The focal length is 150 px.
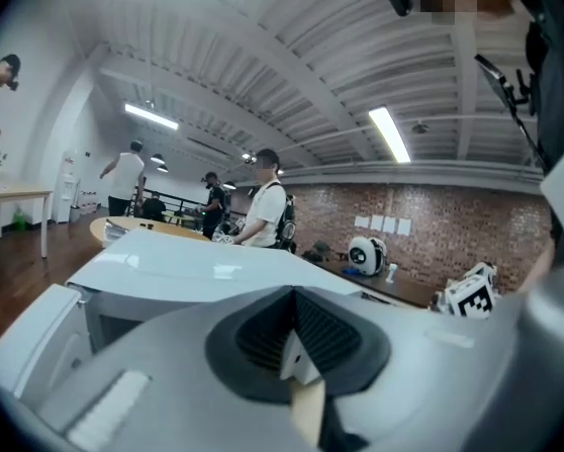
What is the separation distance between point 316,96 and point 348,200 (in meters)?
2.382

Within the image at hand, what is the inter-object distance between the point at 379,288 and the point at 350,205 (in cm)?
255.1

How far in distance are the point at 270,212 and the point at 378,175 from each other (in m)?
2.842

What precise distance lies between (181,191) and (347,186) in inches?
185.12

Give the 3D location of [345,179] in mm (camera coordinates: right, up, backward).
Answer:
(1520, 1109, -3391)

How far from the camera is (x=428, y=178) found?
6.658ft

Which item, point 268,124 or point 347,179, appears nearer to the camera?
point 268,124

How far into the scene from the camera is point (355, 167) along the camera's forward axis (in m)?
2.873

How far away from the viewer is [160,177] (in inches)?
148.20

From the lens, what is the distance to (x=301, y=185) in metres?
4.510

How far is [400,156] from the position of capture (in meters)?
1.631

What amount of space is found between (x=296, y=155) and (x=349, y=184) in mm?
1432

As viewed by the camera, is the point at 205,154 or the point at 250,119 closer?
the point at 250,119

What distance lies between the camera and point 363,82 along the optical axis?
1.234 m

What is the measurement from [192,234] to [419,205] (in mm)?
3476

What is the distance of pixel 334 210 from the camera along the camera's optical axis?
3547 millimetres

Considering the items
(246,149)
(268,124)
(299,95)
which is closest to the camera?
(299,95)

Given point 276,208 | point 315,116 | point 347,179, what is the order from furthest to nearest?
point 347,179, point 315,116, point 276,208

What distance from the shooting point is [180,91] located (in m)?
1.659

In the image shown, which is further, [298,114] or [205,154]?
[205,154]

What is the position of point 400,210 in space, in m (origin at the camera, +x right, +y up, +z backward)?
(2.240, 0.249, -2.423)

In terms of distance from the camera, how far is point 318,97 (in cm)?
144.9

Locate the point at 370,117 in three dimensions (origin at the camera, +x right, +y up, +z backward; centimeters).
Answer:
(135.0, 164.2, -179.2)
